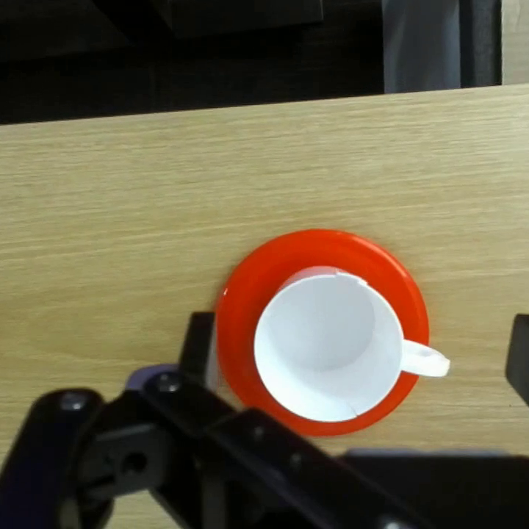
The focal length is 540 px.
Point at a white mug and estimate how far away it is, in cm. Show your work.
Pixel: (333, 351)
Edge pixels: (274, 295), (382, 399)
Apparent size = √((382 - 274)² + (399 - 295)²) = 150 px
Real size ≈ 8.7 cm
Depth = focal length · real size / apparent size = 540 · 8.7 / 150 = 31.3 cm
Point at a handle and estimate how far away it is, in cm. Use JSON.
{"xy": [424, 362], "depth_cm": 31.8}
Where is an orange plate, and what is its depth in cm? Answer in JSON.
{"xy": [306, 248], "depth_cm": 34.1}
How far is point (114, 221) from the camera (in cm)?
35.8
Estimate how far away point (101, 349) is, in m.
0.368
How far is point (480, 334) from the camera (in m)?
0.350
